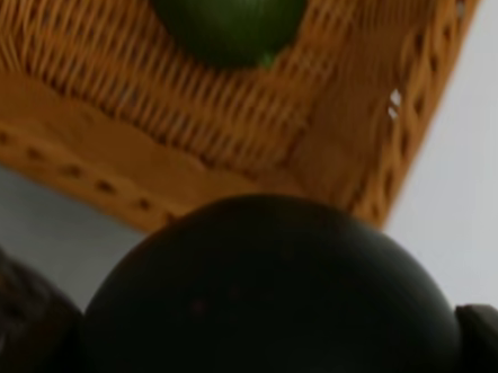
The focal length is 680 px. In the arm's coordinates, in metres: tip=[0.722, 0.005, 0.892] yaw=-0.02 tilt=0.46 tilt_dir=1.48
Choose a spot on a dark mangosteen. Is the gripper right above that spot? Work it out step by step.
Dark mangosteen: at (266, 309)
Where the gripper would land: (262, 331)
Gap right in the picture ≈ -0.002 m
Gap up in the picture ≈ 0.011 m
Picture right, in the arm's axes = (cos(yaw), sin(yaw)) = (cos(-0.02), sin(-0.02)) = (1.000, -0.020)
Picture up, in the arm's axes = (-sin(yaw), cos(yaw)) = (0.020, 1.000)
Move = gap right × picture right + gap up × picture up = -0.002 × (1.000, -0.020) + 0.011 × (0.020, 1.000) = (-0.002, 0.011) m
New position = tip + move = (0.722, 0.005) + (-0.002, 0.011) = (0.720, 0.016) m
Distance to move = √((-0.002)² + 0.011²) = 0.011 m
Lined up (within 0.02 m)? 0.011 < 0.02, so yes
